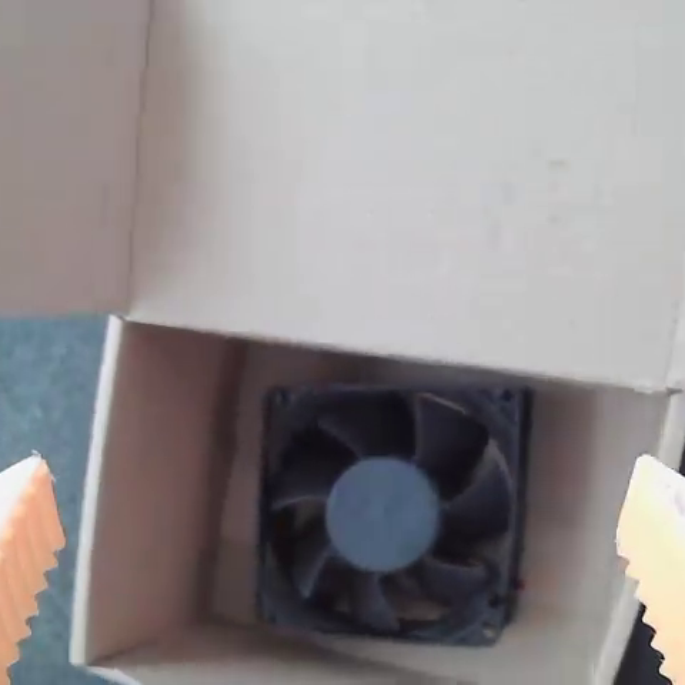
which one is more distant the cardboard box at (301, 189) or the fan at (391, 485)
the fan
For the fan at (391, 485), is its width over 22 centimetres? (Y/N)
N
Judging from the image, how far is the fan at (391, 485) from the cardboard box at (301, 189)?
9.9 centimetres
